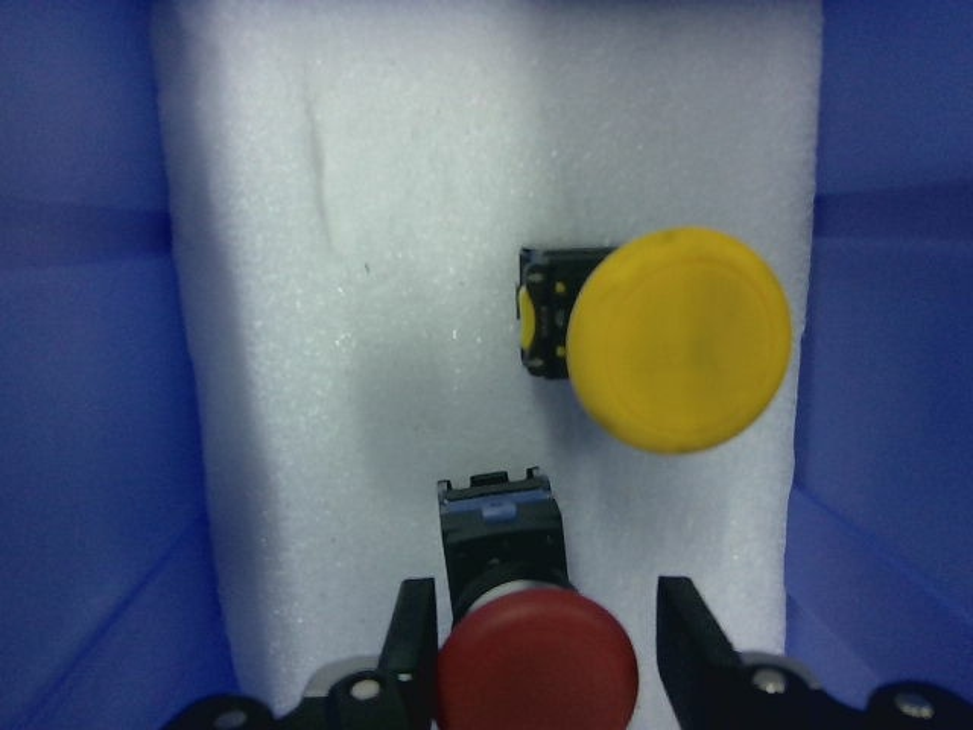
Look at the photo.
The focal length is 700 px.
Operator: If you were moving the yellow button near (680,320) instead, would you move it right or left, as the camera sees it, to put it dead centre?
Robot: Left
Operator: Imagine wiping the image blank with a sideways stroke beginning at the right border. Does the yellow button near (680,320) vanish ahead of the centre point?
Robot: Yes
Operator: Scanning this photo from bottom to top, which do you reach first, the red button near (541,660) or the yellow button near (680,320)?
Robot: The red button
